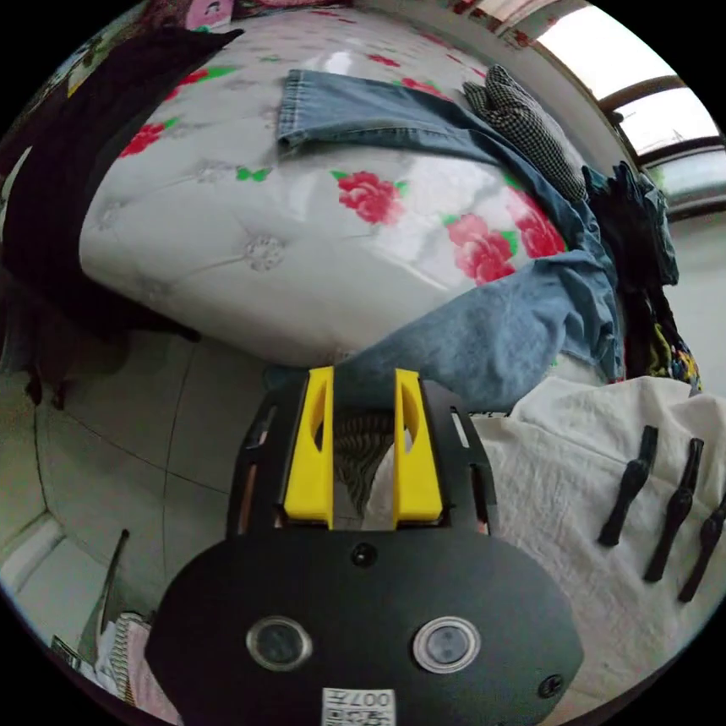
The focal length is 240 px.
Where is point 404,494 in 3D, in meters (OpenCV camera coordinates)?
(0.012, 0.039, 0.063)

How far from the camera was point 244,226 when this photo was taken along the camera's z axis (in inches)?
6.09

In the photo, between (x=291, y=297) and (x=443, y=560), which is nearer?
(x=443, y=560)

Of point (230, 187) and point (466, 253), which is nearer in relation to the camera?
point (230, 187)

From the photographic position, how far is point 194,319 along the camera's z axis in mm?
170

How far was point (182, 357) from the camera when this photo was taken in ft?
2.488

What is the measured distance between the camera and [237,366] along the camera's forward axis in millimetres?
834

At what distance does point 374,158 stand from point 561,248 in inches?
14.55

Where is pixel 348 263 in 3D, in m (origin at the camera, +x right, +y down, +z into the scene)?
(-0.012, -0.080, 0.180)

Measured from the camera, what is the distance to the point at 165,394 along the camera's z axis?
2.337ft

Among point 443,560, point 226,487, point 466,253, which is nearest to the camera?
point 443,560

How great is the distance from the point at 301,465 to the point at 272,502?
0.015 m

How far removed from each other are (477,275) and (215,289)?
0.813ft

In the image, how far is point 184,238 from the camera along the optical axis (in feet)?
0.451

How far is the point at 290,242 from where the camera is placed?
167 mm

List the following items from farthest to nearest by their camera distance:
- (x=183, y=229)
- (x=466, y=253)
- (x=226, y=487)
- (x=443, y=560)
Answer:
(x=226, y=487) → (x=466, y=253) → (x=183, y=229) → (x=443, y=560)

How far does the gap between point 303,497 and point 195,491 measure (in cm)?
101.2

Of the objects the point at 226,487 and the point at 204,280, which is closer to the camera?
the point at 204,280

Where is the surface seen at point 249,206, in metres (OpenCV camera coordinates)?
(-0.092, -0.127, 0.156)

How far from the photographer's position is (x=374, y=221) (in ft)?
0.628

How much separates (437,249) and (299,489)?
230mm

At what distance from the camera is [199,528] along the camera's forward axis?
675 millimetres

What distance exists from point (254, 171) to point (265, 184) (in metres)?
0.020
